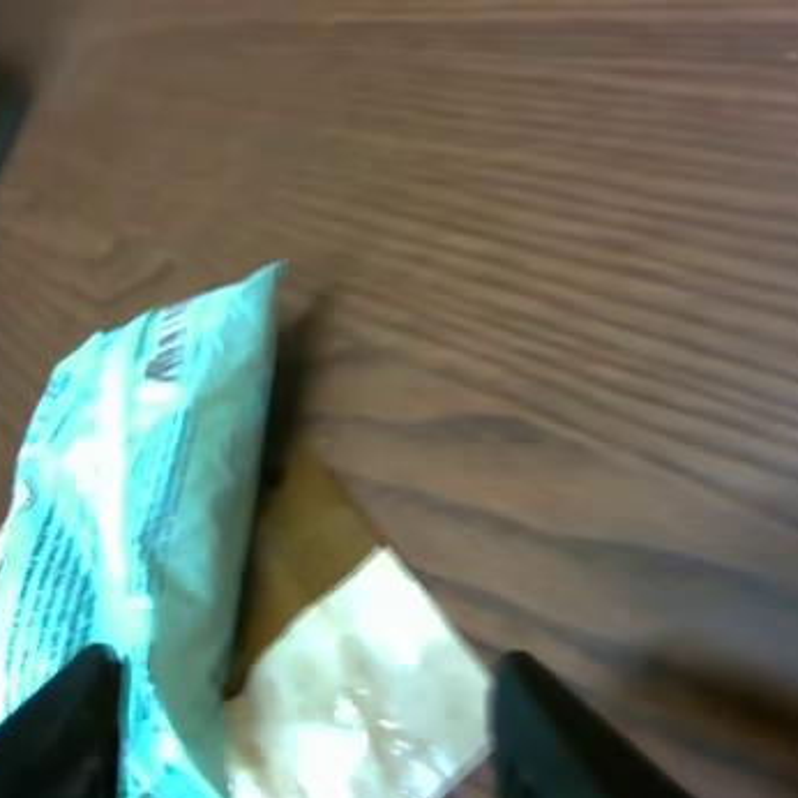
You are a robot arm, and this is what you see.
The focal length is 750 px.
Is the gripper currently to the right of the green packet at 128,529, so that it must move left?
Yes
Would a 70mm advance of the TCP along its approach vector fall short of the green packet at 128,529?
No
